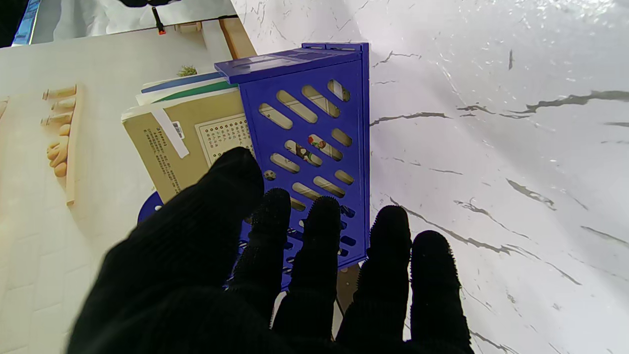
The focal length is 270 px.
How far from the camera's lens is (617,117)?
0.110 metres

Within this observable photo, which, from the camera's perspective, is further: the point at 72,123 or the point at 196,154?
the point at 72,123

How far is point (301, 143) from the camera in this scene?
269mm

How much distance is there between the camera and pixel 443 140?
19.8 cm

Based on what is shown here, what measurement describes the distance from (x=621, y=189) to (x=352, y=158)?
0.665 ft

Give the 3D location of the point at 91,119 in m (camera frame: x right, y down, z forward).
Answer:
(-0.644, -0.167, 0.765)

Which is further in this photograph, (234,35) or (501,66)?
(234,35)

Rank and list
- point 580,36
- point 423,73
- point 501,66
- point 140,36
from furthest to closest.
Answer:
point 140,36
point 423,73
point 501,66
point 580,36

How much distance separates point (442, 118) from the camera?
0.634ft

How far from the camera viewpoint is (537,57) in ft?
0.427

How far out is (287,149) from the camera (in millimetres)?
268

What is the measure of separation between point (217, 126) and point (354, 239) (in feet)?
0.703

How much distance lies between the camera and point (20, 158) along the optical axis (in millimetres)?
669

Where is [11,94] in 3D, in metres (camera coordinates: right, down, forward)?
(-0.923, -0.252, 0.788)

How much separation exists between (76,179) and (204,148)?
63.0 cm

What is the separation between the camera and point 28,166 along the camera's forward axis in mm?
655

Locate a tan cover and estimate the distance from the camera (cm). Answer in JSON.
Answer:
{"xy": [196, 137], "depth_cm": 23.4}

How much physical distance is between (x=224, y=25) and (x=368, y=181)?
1070 millimetres
